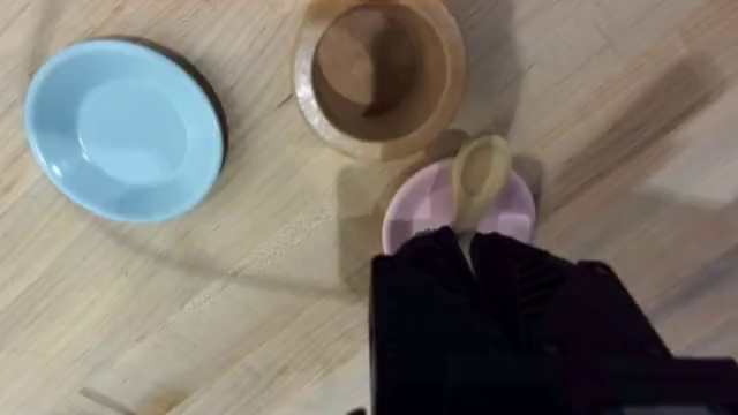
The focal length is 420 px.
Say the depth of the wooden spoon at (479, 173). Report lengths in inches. 8.1 in
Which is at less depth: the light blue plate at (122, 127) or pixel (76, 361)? The light blue plate at (122, 127)
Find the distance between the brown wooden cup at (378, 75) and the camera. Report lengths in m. 0.185 m
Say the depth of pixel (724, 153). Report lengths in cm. 22.3 cm
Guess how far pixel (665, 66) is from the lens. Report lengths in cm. 20.2 cm
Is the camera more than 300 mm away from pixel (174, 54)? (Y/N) N
